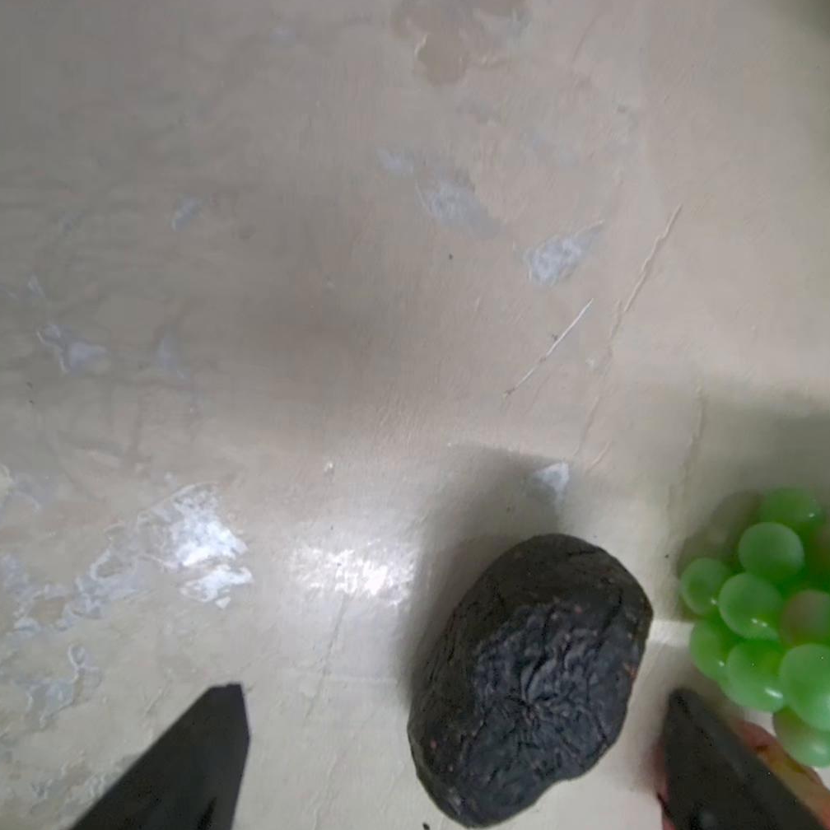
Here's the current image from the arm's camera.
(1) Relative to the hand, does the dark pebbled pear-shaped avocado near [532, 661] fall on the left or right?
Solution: Right
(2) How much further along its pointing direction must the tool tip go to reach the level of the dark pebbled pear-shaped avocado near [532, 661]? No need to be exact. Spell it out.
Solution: Four centimetres
